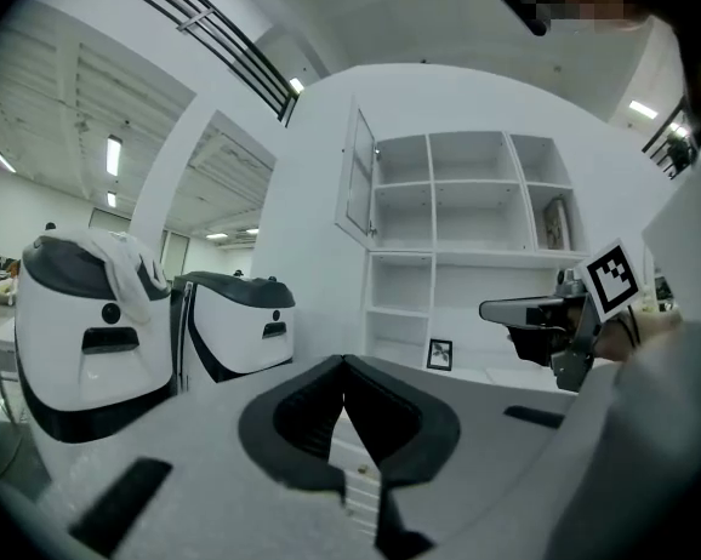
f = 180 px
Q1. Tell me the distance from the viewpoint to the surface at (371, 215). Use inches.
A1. About 31.1 in

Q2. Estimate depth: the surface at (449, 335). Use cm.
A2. About 85.5 cm

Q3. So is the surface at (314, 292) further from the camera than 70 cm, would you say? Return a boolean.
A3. True

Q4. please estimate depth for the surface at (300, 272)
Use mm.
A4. About 1256 mm

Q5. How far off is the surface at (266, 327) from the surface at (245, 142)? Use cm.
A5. About 173.0 cm

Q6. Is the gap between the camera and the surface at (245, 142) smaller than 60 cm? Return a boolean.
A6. False

